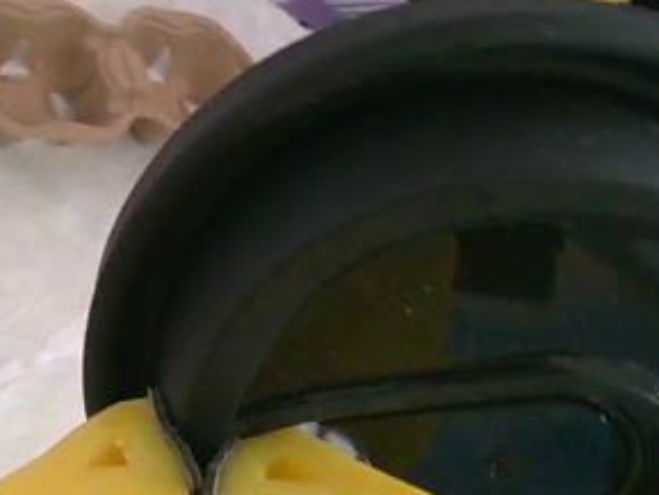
Is the surface at (555, 436) at less than 0.27 m from the camera? Answer in JSON. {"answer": true}
i need the depth for the surface at (128, 69)
(in m) Answer in JSON. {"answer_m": 0.538}
Please compare the surface at (19, 80) and the surface at (644, 156) and say which is nearer to the camera. Answer in JSON. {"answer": "surface at (644, 156)"}
Let me know whether the surface at (591, 279) is farther from the camera than 0.2 m. Answer in JSON. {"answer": false}
Depth reading at the surface at (304, 12)? (in m) Answer in JSON. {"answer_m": 0.838}
Estimate depth: the surface at (589, 33). (in m) Answer in JSON. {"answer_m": 0.087}
Between the surface at (128, 69) and the surface at (555, 436), what's the distance? (in m) Answer in JSON. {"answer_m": 0.473}
Calculate the distance from the surface at (591, 279) to the surface at (304, 12). (in m) Answer in JSON. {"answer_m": 0.778}
